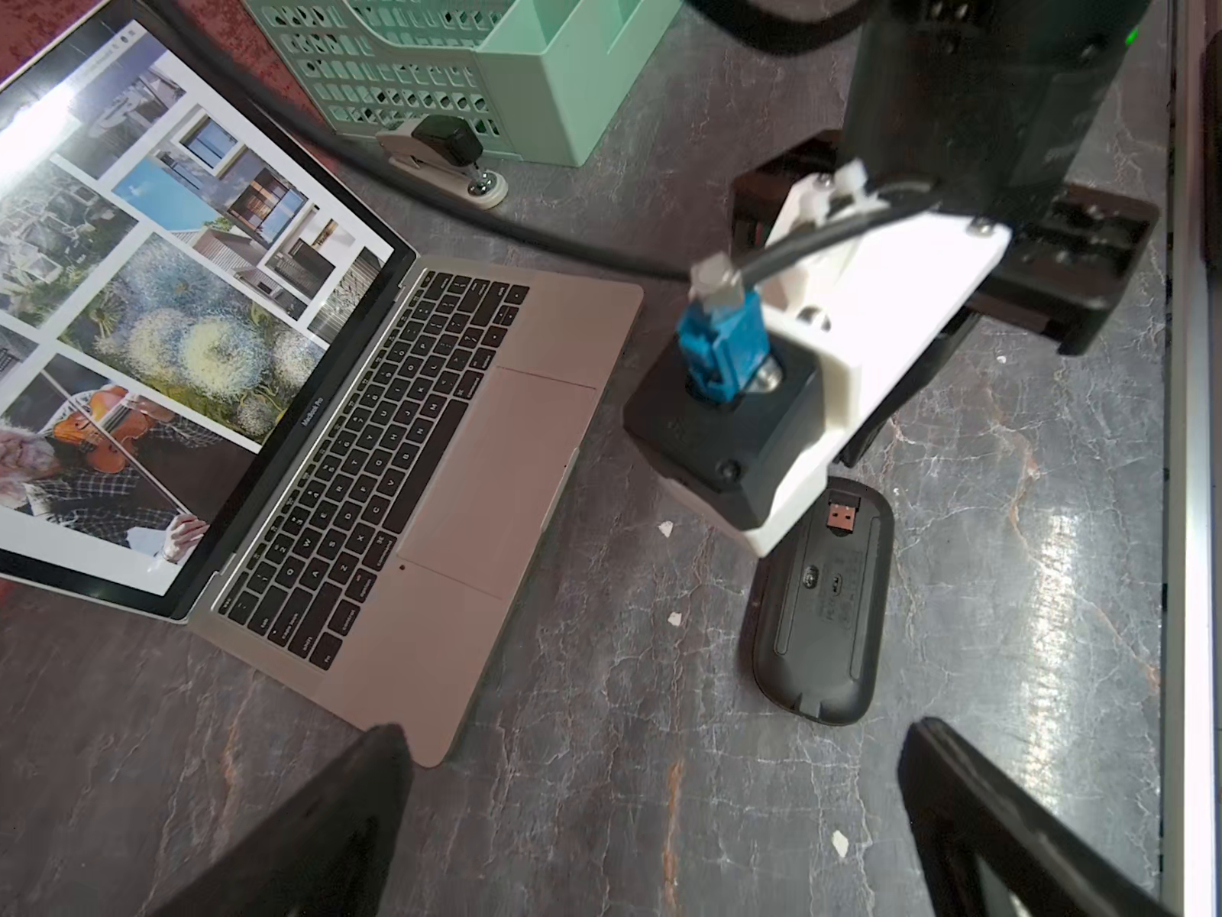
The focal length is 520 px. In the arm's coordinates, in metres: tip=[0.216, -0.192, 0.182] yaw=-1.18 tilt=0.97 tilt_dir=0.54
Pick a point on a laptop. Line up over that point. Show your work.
Laptop: at (256, 422)
Going straight down, the gripper lands at: (736, 742)
Gap right in the image ≈ -0.318 m
Gap up in the image ≈ 0.188 m
Image right, in the arm's axes = (cos(yaw), sin(yaw)) = (cos(-1.18), sin(-1.18)) = (0.381, -0.925)
Image up, in the arm's axes = (-sin(yaw), cos(yaw)) = (0.925, 0.381)
Move = gap right × image right + gap up × image up = -0.318 × (0.381, -0.925) + 0.188 × (0.925, 0.381) = (0.053, 0.366) m
Goal = tip + move = (0.216, -0.192) + (0.053, 0.366) = (0.269, 0.174) m
Distance to move = √(0.053² + 0.366²) = 0.370 m
Lined up before the move (within 0.02 m)? 0.370 ≥ 0.02, so no
